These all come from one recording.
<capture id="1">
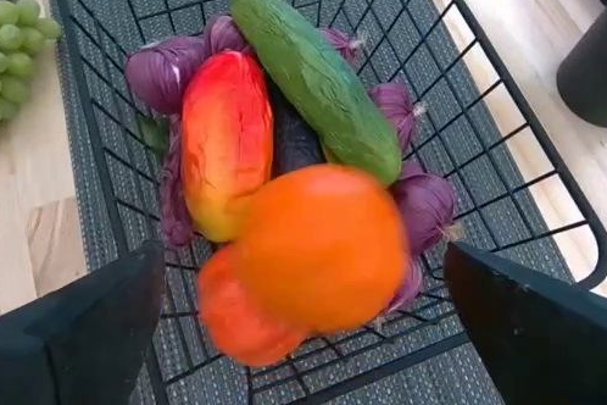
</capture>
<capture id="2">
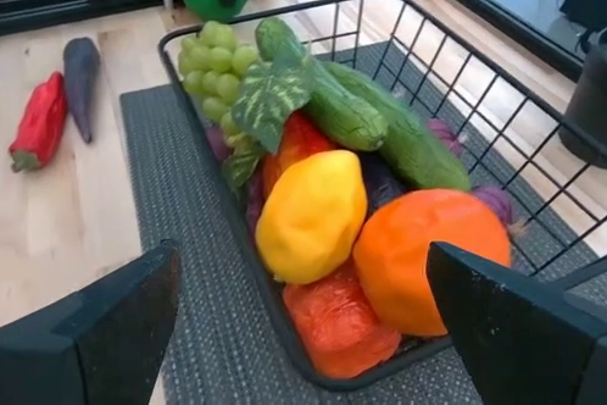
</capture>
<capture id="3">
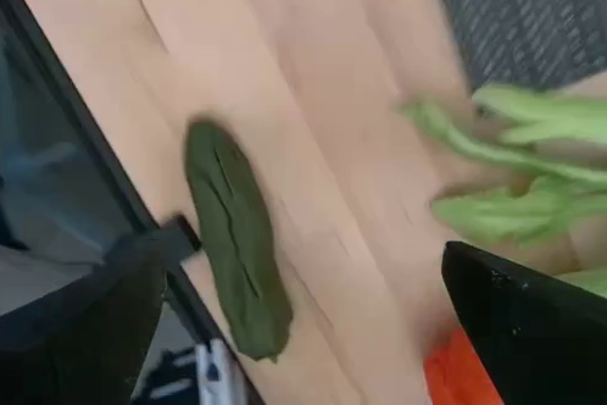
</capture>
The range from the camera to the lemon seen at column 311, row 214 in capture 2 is 201 mm.
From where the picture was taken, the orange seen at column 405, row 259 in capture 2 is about 181 mm away.
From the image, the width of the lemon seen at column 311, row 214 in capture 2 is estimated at 52 mm.
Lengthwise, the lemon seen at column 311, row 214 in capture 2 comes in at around 77 mm.
